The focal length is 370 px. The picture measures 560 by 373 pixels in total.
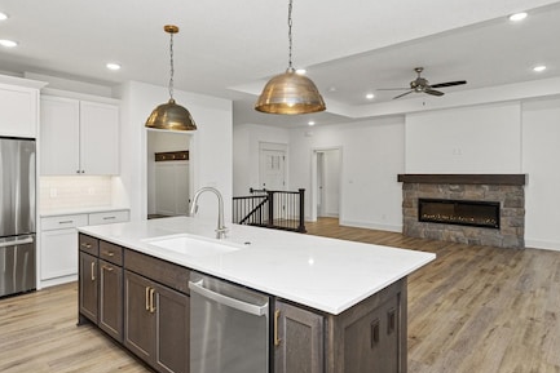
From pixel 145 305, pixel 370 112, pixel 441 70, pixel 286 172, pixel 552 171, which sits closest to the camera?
pixel 145 305

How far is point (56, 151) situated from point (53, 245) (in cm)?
118

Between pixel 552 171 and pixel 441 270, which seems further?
pixel 552 171

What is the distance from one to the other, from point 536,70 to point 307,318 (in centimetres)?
566

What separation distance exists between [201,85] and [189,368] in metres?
4.25

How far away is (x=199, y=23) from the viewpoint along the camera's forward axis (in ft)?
10.8

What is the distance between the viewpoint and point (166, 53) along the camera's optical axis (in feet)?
13.4

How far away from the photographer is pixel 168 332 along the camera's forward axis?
90.6 inches

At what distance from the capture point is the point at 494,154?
22.1 feet

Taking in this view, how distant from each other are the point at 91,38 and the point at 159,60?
0.81 m

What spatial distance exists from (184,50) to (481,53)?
3608mm

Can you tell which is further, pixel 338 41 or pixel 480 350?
pixel 338 41

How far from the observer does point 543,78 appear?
5720 mm

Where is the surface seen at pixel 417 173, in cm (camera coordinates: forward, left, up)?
(776, -290, 28)

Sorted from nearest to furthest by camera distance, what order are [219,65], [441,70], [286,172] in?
[219,65] → [441,70] → [286,172]

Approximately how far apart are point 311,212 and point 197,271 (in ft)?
27.2

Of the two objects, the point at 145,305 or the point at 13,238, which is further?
the point at 13,238

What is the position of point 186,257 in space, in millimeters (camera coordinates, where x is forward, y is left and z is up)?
(2158, 536, -410)

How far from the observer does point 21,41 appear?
3.76 meters

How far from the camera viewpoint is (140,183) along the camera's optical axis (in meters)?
5.32

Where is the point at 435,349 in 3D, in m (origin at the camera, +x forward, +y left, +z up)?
(2.94, -1.24, -1.29)

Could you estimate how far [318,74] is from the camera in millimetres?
5576

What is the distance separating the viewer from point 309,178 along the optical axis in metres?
10.3
